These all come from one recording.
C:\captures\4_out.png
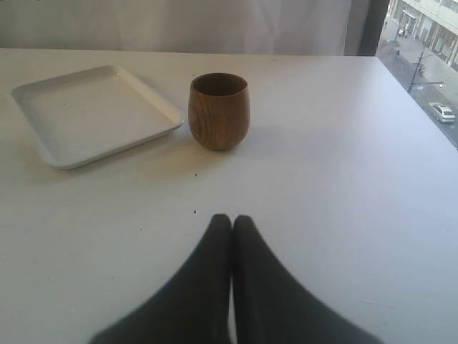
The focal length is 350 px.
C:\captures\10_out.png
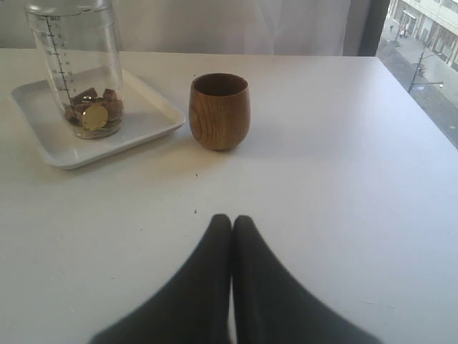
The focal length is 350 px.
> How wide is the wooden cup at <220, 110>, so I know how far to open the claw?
3.1 in
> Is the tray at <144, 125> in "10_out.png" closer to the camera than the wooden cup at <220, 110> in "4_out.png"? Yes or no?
No
